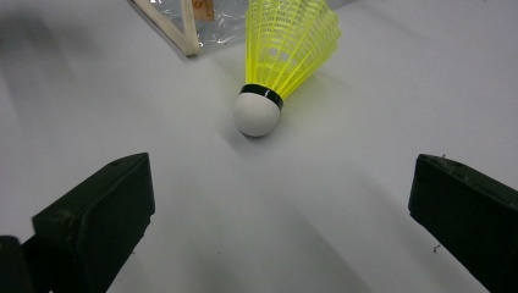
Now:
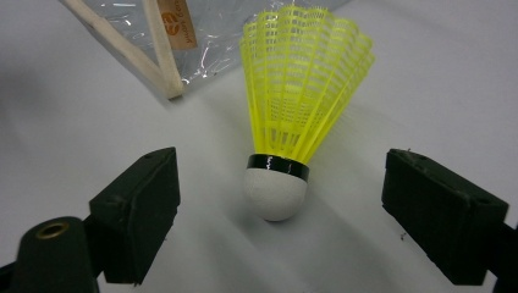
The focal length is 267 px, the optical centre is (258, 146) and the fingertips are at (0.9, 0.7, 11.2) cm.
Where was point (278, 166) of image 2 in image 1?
[259, 91]
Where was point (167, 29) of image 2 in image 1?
[193, 3]
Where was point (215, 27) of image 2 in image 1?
[229, 9]
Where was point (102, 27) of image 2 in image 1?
[141, 2]
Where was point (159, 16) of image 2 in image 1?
out of view
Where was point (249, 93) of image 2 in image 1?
[247, 45]
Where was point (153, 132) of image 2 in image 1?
[172, 76]
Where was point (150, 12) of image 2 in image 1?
out of view
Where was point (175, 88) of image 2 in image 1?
[193, 47]
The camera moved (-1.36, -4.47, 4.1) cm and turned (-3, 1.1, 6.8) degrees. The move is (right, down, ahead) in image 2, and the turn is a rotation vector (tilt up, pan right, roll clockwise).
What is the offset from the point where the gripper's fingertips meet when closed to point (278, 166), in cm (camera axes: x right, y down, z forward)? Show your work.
In image 1: (259, 91)
Lens distortion: small
With the camera's turn undone = (259, 91) rotated by (3, -1.1, -6.8) degrees = (246, 77)
Shift in y = 77 - 166 = -89 px
Pixels from centre = 77 - 146 = -69 px
Depth = (focal length · move down - pixels from centre · move ahead) / shift = (267 · (-4.47) - (-69) · 4.1) / (-89) = (-1193.49 - (-282.9)) / (-89) = -910.59 / (-89) = 10.2 cm
Right of the camera = (x - centre x) · depth / focal length = (278 - 258) · 10.2 / 267 = 0.8 cm
Down from the camera = (y - centre y) · depth / focal length = (166 - 146) · 10.2 / 267 = 0.8 cm
Offset = (right, down, depth) - fingertips = (0.8, 0.8, 10.2) - (0.9, 0.7, 11.2) = (-0.1, 0.1, -1.0) cm
Between the fingers? yes
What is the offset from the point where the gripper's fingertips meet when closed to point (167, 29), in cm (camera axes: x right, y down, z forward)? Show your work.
In image 1: (193, 3)
Lens distortion: small
With the camera's turn undone = (193, 3) rotated by (3, -1.1, -6.8) degrees = (168, -7)
Shift in y = -7 - 29 = -36 px
Pixels from centre = -7 - 146 = -153 px
Depth = (focal length · move down - pixels from centre · move ahead) / shift = (267 · (-4.47) - (-153) · 4.1) / (-36) = (-1193.49 - (-627.3)) / (-36) = -566.19 / (-36) = 15.7 cm
Right of the camera = (x - centre x) · depth / focal length = (167 - 258) · 15.7 / 267 = -5.4 cm
Down from the camera = (y - centre y) · depth / focal length = (29 - 146) · 15.7 / 267 = -6.9 cm
Offset = (right, down, depth) - fingertips = (-5.4, -6.9, 15.7) - (0.9, 0.7, 11.2) = (-6.3, -7.6, 4.5) cm
Between the fingers? no
